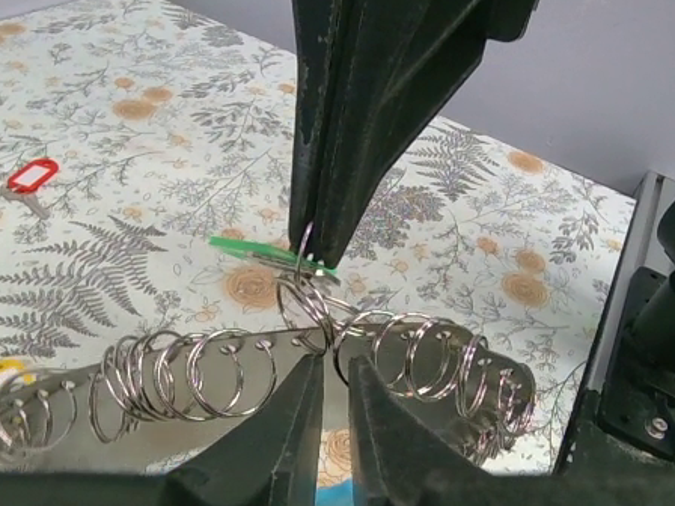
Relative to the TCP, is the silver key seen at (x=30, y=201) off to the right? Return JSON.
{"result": false}
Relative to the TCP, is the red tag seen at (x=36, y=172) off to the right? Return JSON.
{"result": false}
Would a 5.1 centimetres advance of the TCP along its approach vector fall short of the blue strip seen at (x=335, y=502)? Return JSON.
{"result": false}
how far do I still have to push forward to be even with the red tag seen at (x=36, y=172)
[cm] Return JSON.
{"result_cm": 29.5}
